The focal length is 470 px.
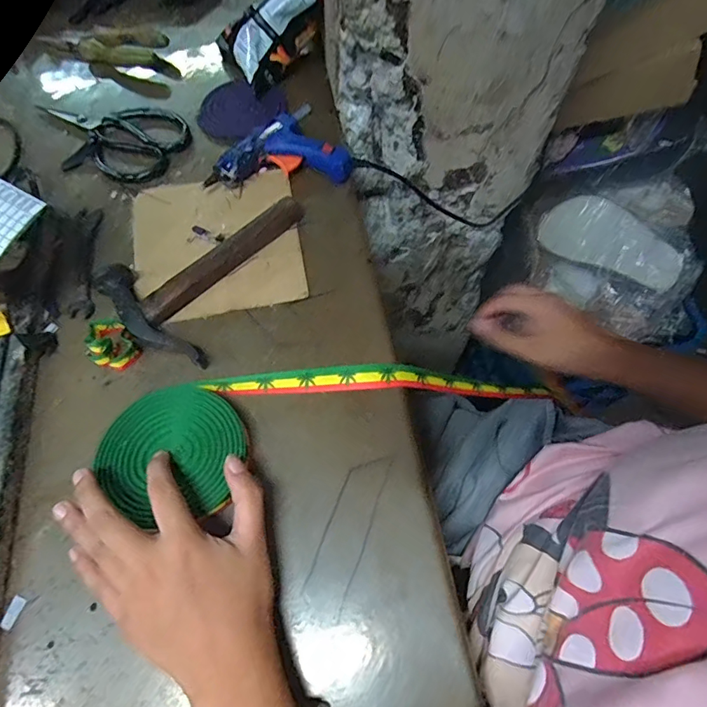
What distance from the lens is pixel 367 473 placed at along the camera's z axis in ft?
1.144

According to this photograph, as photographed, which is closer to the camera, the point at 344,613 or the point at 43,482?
the point at 344,613

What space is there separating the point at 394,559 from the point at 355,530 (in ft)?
0.108

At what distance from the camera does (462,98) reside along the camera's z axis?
424 mm

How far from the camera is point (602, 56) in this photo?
1.765ft

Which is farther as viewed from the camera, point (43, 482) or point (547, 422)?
point (547, 422)

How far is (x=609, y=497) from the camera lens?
242mm

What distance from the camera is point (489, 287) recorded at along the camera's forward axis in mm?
776

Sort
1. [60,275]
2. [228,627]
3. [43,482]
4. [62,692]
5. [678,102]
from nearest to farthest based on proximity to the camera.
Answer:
1. [228,627]
2. [62,692]
3. [43,482]
4. [60,275]
5. [678,102]

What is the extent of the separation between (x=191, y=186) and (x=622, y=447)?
46.2 cm

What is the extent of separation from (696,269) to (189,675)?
2.699ft

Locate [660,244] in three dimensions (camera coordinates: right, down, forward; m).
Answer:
(0.456, -0.162, 0.699)

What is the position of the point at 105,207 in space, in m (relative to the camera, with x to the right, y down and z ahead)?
(-0.247, -0.145, 0.468)

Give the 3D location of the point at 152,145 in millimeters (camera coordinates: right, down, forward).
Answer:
(-214, -222, 500)

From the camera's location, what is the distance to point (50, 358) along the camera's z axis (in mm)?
396

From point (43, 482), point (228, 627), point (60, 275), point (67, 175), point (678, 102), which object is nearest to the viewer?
point (228, 627)

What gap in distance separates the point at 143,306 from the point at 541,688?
14.71 inches

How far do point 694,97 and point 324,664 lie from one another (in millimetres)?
763

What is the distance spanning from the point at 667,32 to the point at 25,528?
769 millimetres

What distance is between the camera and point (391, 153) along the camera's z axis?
19.87 inches

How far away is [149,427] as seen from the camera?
0.347m

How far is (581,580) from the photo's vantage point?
24.3 cm

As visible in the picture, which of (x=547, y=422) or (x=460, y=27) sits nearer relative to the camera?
(x=460, y=27)
